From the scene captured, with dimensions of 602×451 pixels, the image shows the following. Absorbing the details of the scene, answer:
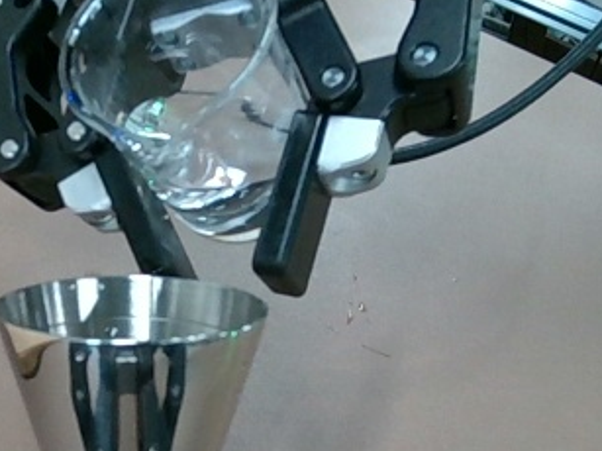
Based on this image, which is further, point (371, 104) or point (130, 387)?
point (371, 104)

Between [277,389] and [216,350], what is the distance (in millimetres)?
238

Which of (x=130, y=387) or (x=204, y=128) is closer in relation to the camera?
(x=130, y=387)

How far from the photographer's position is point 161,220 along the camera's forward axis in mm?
205

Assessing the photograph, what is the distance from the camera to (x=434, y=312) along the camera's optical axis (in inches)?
17.80

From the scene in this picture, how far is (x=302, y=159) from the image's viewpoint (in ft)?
0.619

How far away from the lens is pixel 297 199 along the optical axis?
0.601ft

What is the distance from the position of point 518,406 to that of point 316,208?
0.847 feet

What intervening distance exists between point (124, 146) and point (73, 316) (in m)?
0.052

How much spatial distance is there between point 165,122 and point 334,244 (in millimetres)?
304

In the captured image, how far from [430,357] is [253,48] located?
10.60 inches

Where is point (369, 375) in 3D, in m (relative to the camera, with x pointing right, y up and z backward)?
(0.033, -0.075, -0.380)

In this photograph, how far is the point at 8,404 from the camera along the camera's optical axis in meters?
0.278

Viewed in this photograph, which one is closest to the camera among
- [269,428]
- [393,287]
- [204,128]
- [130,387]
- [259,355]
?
[130,387]

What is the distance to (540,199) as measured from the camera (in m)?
0.663

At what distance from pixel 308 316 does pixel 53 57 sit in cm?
21.5

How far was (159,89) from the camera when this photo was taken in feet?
0.615

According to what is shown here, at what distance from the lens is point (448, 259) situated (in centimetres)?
51.3

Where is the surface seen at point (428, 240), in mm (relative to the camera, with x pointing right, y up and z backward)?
(83, -11, -525)

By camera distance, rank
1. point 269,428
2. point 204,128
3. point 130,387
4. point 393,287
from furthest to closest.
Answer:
1. point 393,287
2. point 269,428
3. point 204,128
4. point 130,387

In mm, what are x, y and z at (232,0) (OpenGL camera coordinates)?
(-16, 51, -180)

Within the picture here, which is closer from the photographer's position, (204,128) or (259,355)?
(204,128)

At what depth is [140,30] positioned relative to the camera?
0.607 feet
